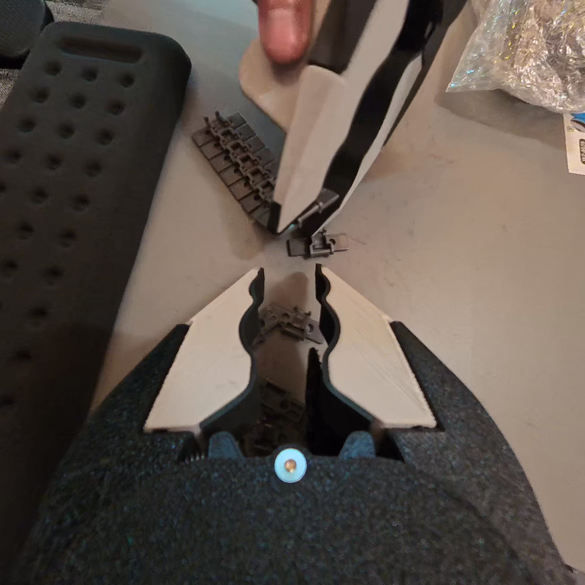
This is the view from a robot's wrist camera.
The distance from the camera to point (x=271, y=71) comes out to eleven centimetres.
From the viewpoint of this photo, the loose grey link @ (x=318, y=245) is seventeen centimetres away.
Checking point (x=232, y=426) against point (x=94, y=220), the farther from the camera turns out to be point (x=94, y=220).
Of point (x=556, y=42) and point (x=432, y=30), the one with the larger depth is point (x=556, y=42).
The straight-line distance between point (x=556, y=42) and the loose grey link @ (x=318, y=245) is twenty centimetres.
